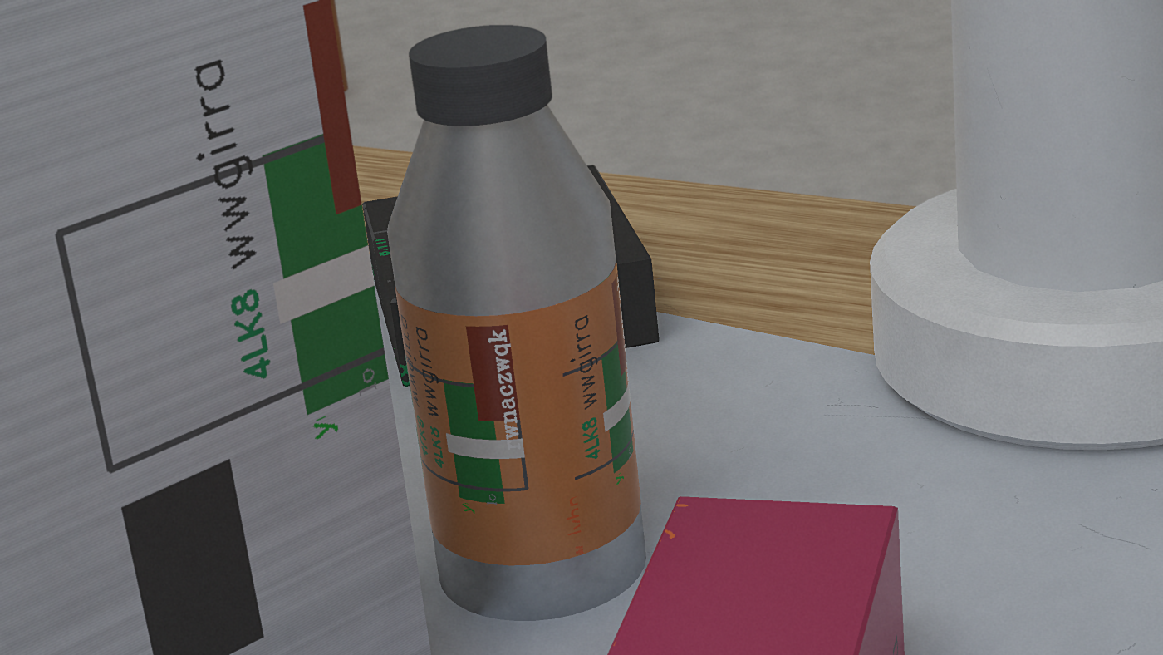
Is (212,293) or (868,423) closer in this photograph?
(212,293)

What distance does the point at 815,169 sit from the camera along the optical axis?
3.38 meters

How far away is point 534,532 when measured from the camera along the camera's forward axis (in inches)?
18.91

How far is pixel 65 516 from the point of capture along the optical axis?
0.38 meters

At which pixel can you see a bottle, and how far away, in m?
[513,337], 0.460 m

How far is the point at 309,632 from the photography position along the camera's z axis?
428 mm

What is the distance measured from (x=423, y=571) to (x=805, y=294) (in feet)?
0.60

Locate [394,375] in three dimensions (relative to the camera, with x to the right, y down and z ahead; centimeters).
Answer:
(-5.5, 1.4, 61.9)

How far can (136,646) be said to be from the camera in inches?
15.79

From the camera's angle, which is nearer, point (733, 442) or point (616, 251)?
point (733, 442)

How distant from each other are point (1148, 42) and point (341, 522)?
9.12 inches

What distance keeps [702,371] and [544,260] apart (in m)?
0.15

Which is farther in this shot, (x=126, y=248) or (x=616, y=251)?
(x=616, y=251)

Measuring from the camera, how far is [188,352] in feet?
1.29

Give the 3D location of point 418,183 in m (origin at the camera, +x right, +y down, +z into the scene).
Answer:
(-0.036, -0.031, 0.461)

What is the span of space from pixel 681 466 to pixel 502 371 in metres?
0.10

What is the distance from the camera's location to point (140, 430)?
38.9cm

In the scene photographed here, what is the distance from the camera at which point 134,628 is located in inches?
15.74
